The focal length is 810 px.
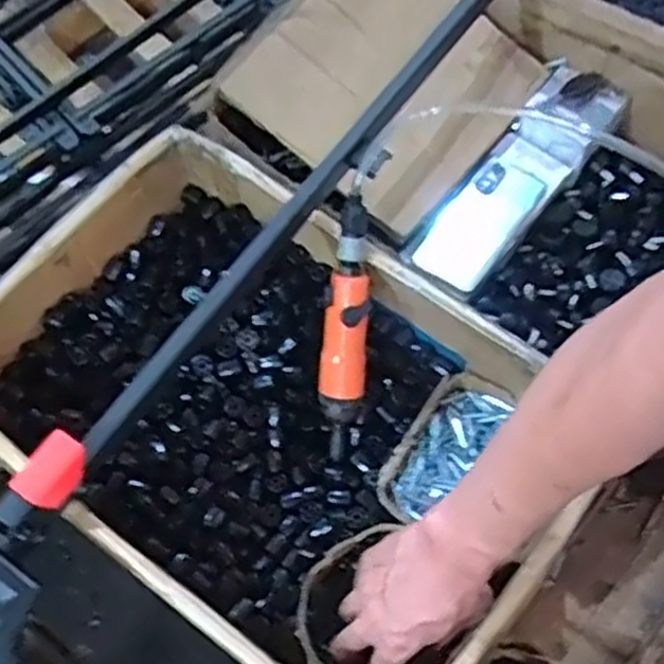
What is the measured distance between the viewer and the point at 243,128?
35.25 inches

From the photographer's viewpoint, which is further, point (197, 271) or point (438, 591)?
point (197, 271)

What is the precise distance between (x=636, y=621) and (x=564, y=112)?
55.0 cm

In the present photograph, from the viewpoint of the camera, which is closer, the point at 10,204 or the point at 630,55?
the point at 630,55

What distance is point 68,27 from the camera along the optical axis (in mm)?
2051

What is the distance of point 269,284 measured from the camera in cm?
85.8

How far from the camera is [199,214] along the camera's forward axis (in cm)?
88.1

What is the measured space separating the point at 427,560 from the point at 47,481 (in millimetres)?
287

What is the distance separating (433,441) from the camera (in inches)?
31.29

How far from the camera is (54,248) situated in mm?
763

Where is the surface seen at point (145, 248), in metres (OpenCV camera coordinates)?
(-0.194, -0.086, 0.851)

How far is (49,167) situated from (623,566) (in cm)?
135.6

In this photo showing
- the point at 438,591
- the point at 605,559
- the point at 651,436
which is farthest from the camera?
the point at 605,559

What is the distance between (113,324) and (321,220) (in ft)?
0.766

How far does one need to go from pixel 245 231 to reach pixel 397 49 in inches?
9.93

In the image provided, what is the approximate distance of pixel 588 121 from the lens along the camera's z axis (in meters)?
0.920

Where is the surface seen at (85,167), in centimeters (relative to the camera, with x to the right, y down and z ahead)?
(-48.5, -32.0, 162.4)

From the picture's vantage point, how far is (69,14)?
2041 mm

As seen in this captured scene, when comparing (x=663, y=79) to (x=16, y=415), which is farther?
(x=663, y=79)

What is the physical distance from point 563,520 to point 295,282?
365mm

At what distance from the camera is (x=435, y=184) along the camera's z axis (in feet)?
2.935

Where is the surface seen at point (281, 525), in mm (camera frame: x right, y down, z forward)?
(-50, 190, 779)

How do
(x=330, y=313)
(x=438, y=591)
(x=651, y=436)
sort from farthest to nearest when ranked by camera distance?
(x=330, y=313)
(x=438, y=591)
(x=651, y=436)
